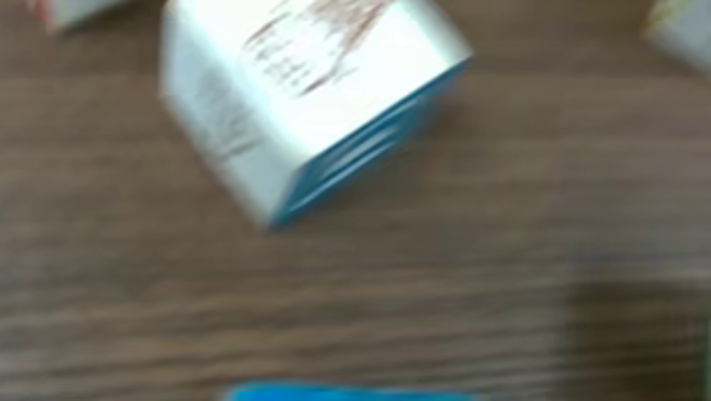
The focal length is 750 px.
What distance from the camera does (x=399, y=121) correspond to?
11.8cm

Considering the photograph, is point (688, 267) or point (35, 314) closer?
point (35, 314)

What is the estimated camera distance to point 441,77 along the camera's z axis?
111 millimetres

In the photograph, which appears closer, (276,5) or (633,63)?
(276,5)

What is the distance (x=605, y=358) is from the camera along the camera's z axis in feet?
0.441

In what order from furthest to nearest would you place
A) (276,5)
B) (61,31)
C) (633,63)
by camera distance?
(633,63) → (61,31) → (276,5)

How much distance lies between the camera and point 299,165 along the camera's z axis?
0.102m

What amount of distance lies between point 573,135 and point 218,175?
0.069 metres

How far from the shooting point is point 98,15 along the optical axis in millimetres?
132

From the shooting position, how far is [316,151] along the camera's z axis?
0.101m

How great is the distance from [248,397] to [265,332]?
0.117 ft

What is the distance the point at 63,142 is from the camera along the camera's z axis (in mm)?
123

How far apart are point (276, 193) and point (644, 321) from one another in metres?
0.072

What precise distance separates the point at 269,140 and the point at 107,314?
0.131ft

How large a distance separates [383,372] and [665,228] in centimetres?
6.2

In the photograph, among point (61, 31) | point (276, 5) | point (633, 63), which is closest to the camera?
point (276, 5)

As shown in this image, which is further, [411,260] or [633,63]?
[633,63]

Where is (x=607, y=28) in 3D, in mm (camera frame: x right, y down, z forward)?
(51, -35, 161)

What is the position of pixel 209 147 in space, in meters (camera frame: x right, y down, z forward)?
(-0.025, -0.009, 0.125)

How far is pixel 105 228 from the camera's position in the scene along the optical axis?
120 mm

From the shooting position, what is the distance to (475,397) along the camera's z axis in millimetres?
126

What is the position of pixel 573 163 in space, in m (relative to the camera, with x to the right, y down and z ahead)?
(0.040, -0.007, 0.147)
